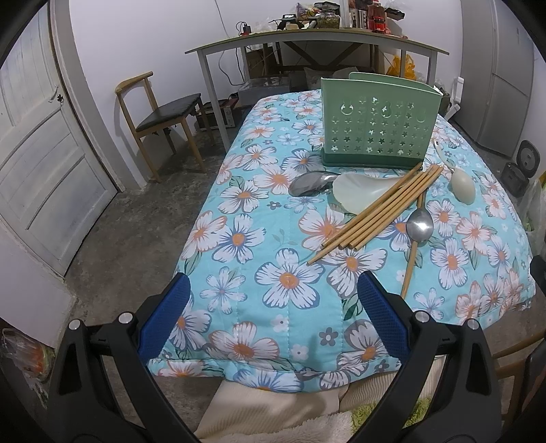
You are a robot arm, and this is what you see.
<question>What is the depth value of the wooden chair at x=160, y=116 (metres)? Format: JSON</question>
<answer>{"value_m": 0.947}</answer>
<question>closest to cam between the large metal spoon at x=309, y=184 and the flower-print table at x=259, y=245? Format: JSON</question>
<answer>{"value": "flower-print table"}</answer>
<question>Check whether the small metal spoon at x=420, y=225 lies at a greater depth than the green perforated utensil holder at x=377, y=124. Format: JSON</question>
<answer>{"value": false}</answer>
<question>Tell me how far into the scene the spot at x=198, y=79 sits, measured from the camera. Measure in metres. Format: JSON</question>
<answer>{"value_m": 1.458}</answer>
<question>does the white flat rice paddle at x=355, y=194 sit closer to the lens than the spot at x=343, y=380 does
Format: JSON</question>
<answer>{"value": false}</answer>
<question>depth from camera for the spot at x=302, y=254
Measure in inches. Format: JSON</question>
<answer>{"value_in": 8.7}</answer>
